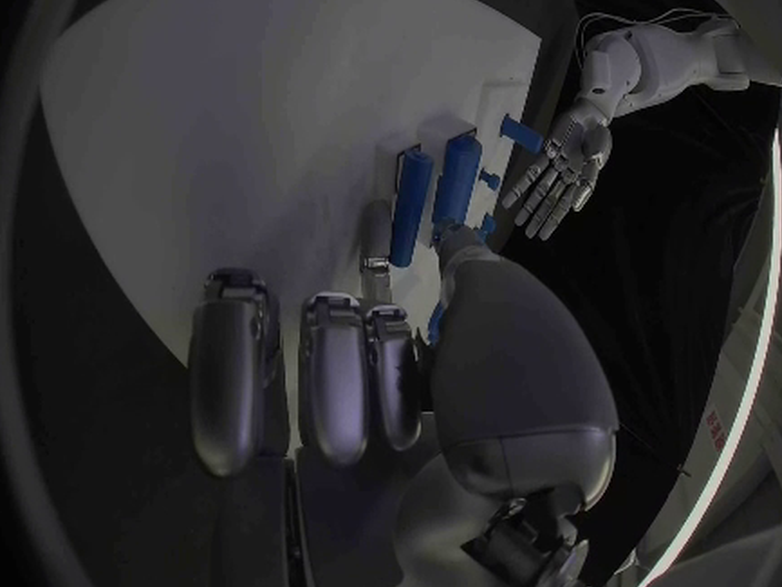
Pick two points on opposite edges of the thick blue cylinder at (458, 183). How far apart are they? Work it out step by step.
Physical size ≈ 2.3 cm
Opposite edges: (438, 179), (474, 187)
Size in the image = sqrt((474 - 438)^2 + (187 - 179)^2) = 37 px
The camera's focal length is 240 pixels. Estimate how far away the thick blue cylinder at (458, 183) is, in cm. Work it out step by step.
Distance = focal length * physical size / size in the image = 240 * 2.3 / 37 = 14.9 cm
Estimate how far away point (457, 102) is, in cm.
15.5
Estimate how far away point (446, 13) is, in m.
0.106
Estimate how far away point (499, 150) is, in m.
0.280
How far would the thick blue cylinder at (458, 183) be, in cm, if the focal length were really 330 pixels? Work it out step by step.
Distance = focal length * physical size / size in the image = 330 * 2.3 / 37 = 20.5 cm
